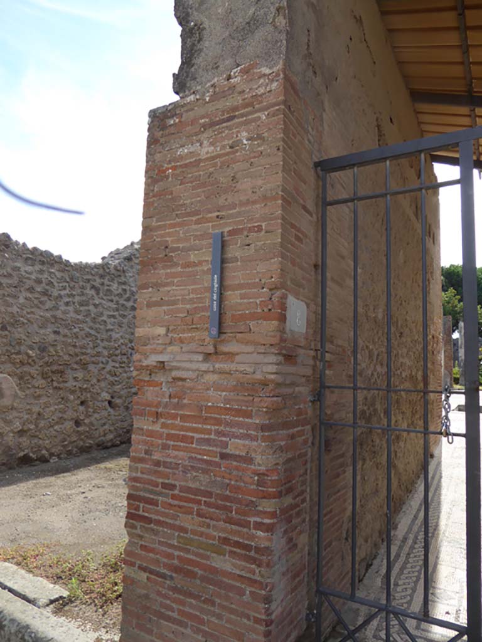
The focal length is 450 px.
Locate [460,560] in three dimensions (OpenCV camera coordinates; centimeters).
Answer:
(194, 212, 395)

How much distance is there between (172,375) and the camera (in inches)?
106

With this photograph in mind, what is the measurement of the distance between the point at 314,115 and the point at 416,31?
278 centimetres

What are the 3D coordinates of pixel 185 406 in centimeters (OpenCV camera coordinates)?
(-33, 50, 262)

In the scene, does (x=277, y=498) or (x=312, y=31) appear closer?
(x=277, y=498)

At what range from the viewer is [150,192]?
2.95 meters

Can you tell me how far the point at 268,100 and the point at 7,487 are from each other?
5.28 meters

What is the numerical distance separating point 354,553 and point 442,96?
19.1ft

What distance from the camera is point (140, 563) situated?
8.77 ft

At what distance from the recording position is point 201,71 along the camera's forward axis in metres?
2.86

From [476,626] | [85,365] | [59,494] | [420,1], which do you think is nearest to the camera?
[476,626]

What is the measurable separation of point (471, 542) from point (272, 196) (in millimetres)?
2071

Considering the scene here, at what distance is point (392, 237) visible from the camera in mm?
4938

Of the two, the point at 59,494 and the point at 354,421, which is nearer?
the point at 354,421

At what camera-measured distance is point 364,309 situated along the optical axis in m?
3.86

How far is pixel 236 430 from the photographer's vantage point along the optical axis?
2414 millimetres

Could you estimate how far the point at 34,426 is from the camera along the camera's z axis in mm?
6422

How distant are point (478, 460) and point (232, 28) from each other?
289 cm

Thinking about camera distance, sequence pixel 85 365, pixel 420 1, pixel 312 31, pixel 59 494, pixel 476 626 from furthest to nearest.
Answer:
pixel 85 365 > pixel 59 494 > pixel 420 1 > pixel 312 31 > pixel 476 626

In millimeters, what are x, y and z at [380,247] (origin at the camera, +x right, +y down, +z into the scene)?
(1368, -722, 4367)

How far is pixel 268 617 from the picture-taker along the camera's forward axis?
2229 millimetres

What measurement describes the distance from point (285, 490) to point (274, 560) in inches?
13.5

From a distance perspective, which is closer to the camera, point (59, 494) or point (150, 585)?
point (150, 585)
